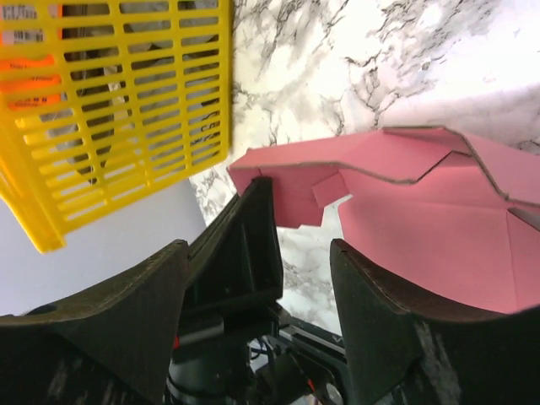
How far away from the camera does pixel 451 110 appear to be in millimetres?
175

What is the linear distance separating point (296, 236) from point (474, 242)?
204 millimetres

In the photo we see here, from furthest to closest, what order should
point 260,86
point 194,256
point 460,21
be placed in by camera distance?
point 260,86 → point 194,256 → point 460,21

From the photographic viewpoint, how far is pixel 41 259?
1.960 feet

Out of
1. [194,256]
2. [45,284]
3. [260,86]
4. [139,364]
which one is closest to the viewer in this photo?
[139,364]

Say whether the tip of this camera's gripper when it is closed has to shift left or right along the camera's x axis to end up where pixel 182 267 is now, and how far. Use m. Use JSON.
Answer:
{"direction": "left", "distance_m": 0.031}

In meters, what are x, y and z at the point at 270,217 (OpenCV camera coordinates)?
(-0.001, 0.009, 0.236)

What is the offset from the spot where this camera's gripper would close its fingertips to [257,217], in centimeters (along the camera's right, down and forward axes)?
(-0.4, -1.1, 8.2)

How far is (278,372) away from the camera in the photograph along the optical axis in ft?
1.466

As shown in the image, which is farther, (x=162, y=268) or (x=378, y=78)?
(x=378, y=78)

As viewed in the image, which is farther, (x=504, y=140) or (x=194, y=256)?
(x=194, y=256)

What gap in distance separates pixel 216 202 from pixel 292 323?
24.1cm

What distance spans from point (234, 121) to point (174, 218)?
360 millimetres

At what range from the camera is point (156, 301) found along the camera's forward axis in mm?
106

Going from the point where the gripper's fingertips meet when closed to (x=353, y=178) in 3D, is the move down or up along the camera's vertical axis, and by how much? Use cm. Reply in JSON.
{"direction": "up", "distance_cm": 3.9}

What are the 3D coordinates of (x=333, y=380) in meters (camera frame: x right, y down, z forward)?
(0.074, 0.214, 0.399)

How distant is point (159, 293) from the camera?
109 mm

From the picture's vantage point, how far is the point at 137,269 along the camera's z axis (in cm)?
10.8

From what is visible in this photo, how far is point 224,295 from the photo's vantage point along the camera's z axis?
0.219m

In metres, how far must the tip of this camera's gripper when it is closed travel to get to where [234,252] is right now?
0.078

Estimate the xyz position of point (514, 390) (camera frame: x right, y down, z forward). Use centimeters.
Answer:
(3.0, 2.3, 4.1)

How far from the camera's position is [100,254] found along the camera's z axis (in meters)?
0.639

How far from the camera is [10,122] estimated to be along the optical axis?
25.4cm

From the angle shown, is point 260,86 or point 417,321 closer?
point 417,321

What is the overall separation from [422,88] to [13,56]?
0.274 metres

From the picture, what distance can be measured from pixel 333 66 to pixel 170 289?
193mm

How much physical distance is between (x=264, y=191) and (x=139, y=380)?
0.153m
